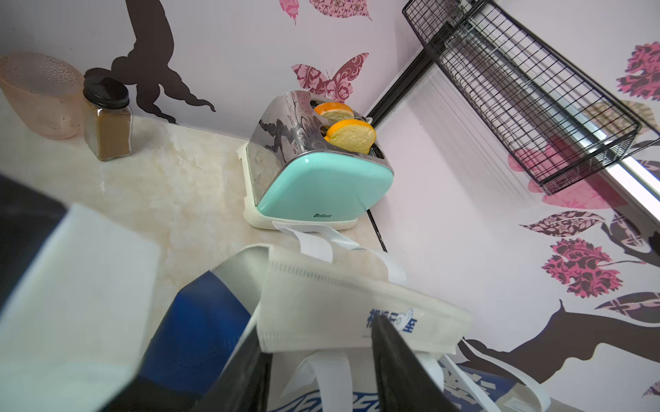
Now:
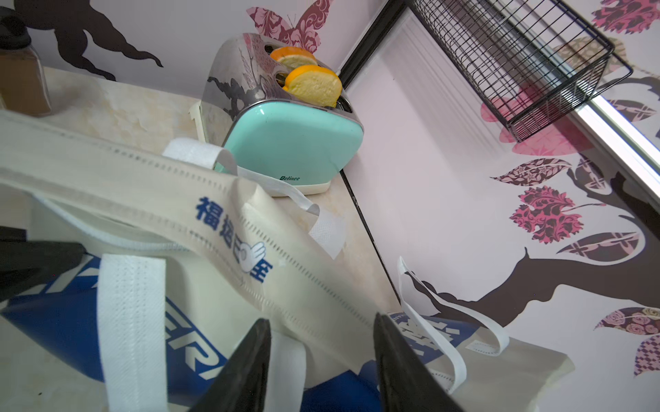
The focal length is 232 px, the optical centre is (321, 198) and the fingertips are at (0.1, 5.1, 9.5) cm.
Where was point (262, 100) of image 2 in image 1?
[308, 150]
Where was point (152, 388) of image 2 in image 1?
out of view
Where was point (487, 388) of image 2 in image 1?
out of view
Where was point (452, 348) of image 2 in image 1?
[492, 404]
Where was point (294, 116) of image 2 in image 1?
[335, 164]
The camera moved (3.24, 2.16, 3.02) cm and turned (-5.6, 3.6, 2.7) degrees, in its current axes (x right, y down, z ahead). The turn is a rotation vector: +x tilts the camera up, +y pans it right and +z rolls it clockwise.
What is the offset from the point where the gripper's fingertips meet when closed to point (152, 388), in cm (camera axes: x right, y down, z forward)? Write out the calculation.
Same point in image 1: out of view, so can't triangulate
Depth by eye ≈ 10.5 cm
Right of the camera ≈ -7.7 cm
Down from the camera ≈ 8.1 cm
Offset = (right, down, depth) - fingertips = (-7.7, 8.1, 10.5) - (0.1, 5.1, 9.5) = (-7.8, 3.0, 1.0) cm
Between the fingers? no
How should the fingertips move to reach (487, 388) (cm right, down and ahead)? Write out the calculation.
Same point in image 1: out of view, so can't triangulate
Depth by eye ≈ 18.0 cm
Right of the camera ≈ 12.9 cm
Down from the camera ≈ 13.9 cm
Offset = (right, down, depth) - fingertips = (12.9, 13.9, 18.0) - (0.1, 5.1, 9.5) = (12.8, 8.8, 8.5) cm
Between the fingers? no
